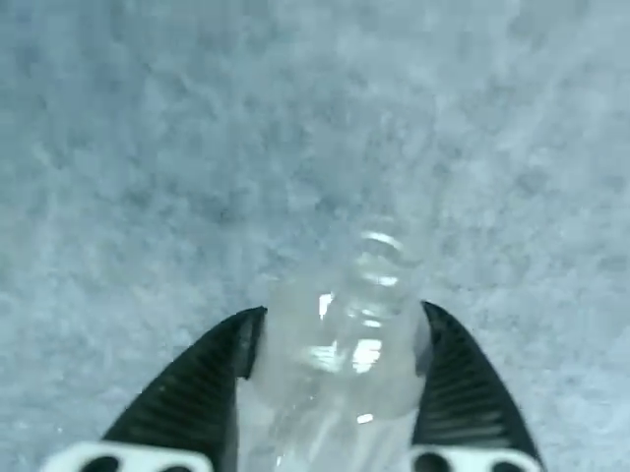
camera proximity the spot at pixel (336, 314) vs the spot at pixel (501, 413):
spot at pixel (501, 413)
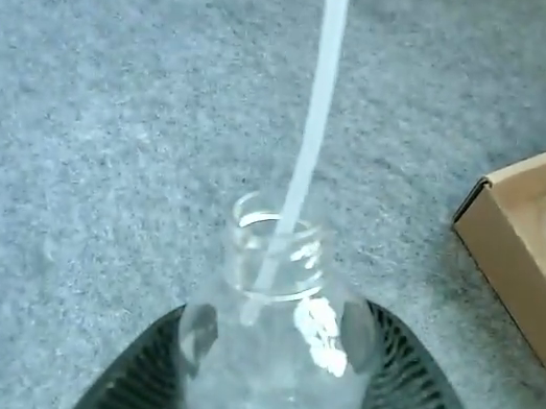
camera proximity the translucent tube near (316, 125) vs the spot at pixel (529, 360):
spot at pixel (529, 360)
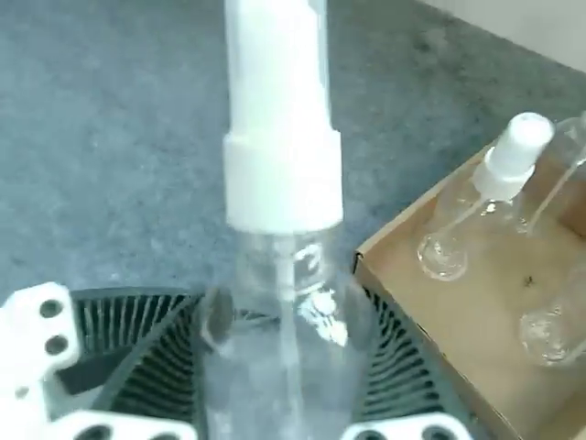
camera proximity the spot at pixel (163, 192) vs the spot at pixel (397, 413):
spot at pixel (397, 413)
